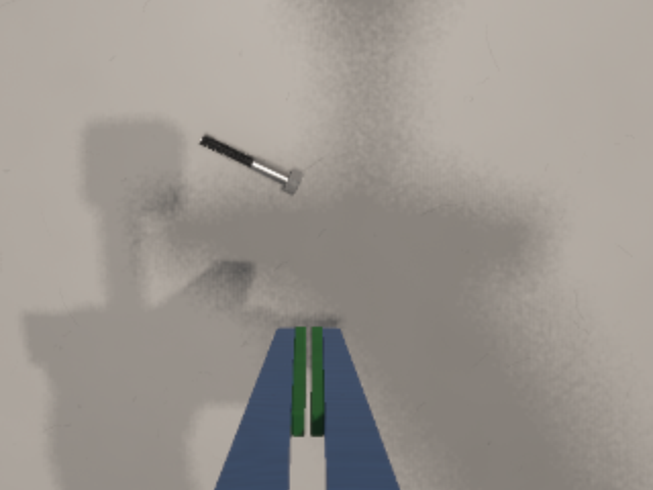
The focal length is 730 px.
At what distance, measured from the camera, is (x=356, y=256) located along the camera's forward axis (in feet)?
0.893

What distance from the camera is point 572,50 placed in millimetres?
244

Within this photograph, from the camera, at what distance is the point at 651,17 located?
23.8 centimetres

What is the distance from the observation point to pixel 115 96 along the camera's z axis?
0.823 feet

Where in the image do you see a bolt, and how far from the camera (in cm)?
(256,164), 25.3 cm

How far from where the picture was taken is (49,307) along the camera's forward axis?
0.920ft

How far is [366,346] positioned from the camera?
28.6cm

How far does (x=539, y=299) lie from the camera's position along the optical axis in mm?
278
